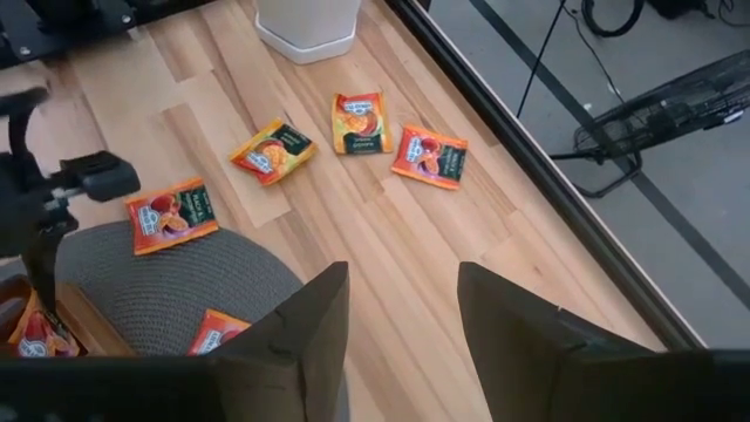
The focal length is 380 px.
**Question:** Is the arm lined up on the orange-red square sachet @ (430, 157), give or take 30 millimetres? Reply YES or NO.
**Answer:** NO

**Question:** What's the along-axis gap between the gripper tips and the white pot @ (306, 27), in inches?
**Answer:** Around 14.5 inches to go.

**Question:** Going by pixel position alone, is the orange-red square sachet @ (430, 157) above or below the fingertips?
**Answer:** The orange-red square sachet @ (430, 157) appears above the fingertips in the photo.

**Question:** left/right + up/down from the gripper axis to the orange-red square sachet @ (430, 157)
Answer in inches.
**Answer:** Shift 2.2 inches right and 1.4 inches down.

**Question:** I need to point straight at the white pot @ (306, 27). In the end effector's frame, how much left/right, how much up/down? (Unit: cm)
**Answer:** Go 8.3 centimetres left and 10.1 centimetres up.

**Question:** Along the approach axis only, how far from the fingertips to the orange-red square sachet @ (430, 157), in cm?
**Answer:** 32.7 centimetres more.

